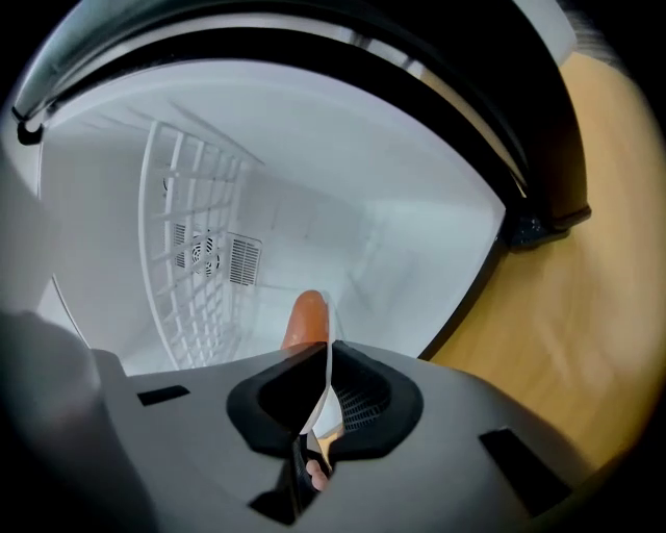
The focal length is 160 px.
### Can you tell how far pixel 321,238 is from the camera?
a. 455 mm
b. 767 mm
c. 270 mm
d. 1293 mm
c. 270 mm

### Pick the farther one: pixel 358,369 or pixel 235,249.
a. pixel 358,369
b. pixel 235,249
b. pixel 235,249

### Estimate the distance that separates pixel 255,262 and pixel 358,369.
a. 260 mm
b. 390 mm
a. 260 mm

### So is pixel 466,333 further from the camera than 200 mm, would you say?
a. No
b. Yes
a. No

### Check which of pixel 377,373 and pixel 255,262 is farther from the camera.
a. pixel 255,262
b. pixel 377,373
a. pixel 255,262

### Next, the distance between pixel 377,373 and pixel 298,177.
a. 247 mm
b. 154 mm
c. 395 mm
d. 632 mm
a. 247 mm

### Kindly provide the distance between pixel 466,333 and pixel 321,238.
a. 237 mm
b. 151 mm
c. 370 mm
a. 237 mm

